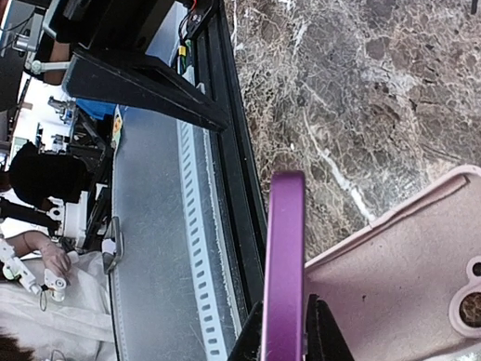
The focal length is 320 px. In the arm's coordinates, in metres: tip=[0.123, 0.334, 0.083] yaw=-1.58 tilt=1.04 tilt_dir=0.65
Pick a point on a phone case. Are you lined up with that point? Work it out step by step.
Phone case: pixel (440, 281)
Where the gripper would land if lowered vertically: (398, 287)
Gap right in the picture ≈ 0.023 m
Gap up in the picture ≈ 0.002 m
Picture right, in the arm's axes = (cos(yaw), sin(yaw)) = (cos(-1.58), sin(-1.58)) = (-0.009, -1.000)
Picture up, in the arm's axes = (-sin(yaw), cos(yaw)) = (1.000, -0.009)
Move = gap right · picture right + gap up · picture up = 0.023 · (-0.009, -1.000) + 0.002 · (1.000, -0.009) = (0.002, -0.023) m
Target = tip + move = (0.123, 0.334) + (0.002, -0.023) = (0.125, 0.311) m
Length of the move = √(0.002² + (-0.023)²) = 0.023 m
Lined up (within 0.02 m)? 0.023 ≥ 0.02, so no
